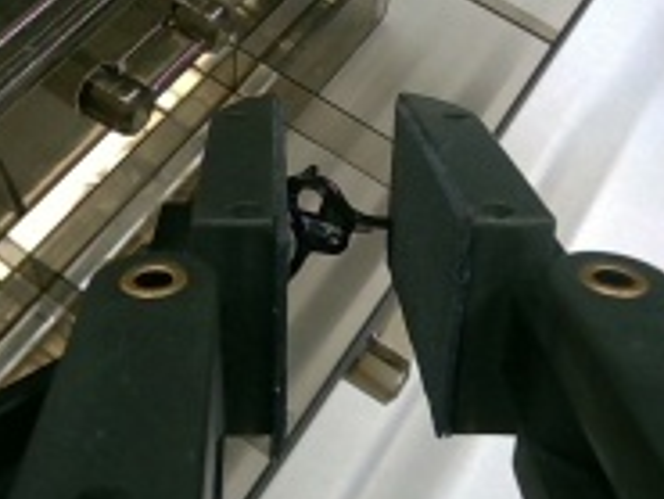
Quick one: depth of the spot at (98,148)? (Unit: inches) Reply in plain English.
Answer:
Roughly 6.3 inches from the viewpoint.
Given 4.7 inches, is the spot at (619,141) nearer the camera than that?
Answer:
No
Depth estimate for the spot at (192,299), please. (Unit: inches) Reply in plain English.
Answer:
About 2.9 inches.
